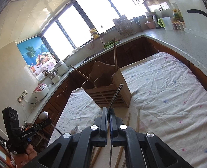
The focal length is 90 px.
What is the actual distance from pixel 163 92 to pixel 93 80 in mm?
280

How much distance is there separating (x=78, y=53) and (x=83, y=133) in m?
2.068

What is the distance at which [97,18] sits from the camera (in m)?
1.524

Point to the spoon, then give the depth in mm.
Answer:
(44,115), 209 mm

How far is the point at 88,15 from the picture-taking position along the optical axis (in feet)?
4.957

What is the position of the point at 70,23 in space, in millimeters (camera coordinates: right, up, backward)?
(-827, 1483, -1667)

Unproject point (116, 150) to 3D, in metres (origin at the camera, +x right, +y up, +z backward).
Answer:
(0.036, -0.191, -0.197)

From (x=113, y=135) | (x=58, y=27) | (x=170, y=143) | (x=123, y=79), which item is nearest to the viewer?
(x=113, y=135)

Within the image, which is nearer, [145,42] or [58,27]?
[145,42]

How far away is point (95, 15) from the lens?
149.3cm

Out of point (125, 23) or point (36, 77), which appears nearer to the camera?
point (125, 23)

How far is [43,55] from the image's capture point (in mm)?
1835

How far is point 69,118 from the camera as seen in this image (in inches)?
17.86

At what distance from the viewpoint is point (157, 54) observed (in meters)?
0.452

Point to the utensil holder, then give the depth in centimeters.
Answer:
[105, 92], 30.3 centimeters

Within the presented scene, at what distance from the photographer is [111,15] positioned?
56.56 inches

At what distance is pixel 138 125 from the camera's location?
22.7cm

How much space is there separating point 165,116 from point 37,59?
7.965ft

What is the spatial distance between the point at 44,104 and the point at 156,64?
1.268 metres
